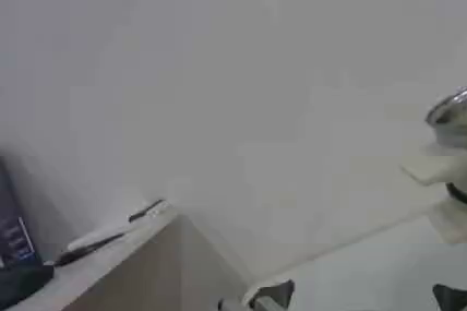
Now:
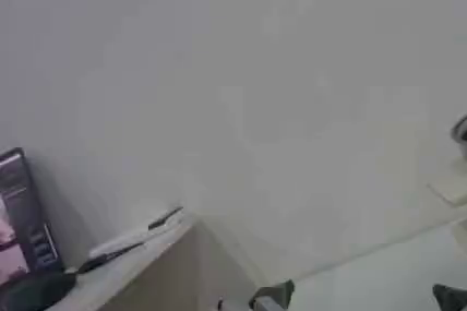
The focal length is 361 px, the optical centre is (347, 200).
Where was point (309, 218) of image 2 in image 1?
[291, 208]
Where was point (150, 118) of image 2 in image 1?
[128, 108]
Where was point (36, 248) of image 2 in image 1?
[12, 242]
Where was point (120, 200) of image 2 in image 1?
[99, 192]
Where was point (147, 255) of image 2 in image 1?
[128, 247]
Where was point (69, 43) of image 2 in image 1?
[40, 30]
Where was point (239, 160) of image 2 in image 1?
[220, 151]
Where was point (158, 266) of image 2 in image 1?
[140, 259]
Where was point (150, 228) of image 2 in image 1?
[130, 220]
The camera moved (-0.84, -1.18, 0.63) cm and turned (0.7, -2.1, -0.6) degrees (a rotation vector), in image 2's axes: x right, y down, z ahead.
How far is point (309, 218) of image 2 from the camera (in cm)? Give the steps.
Match in image 1: (291, 208)
Lens distortion: small
With the camera's turn undone = (291, 208) rotated by (-0.7, 2.1, 0.6) degrees = (304, 212)
Parallax in y = 212 - 218 = -6 px, too small to triangulate
Depth: about 71.5 cm
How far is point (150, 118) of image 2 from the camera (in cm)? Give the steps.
Match in image 1: (128, 108)
Lens distortion: small
With the camera's turn undone = (128, 108) rotated by (-0.7, 2.1, 0.6) degrees = (147, 112)
Parallax in y = 112 - 118 = -6 px, too small to triangulate
Depth: about 66.9 cm
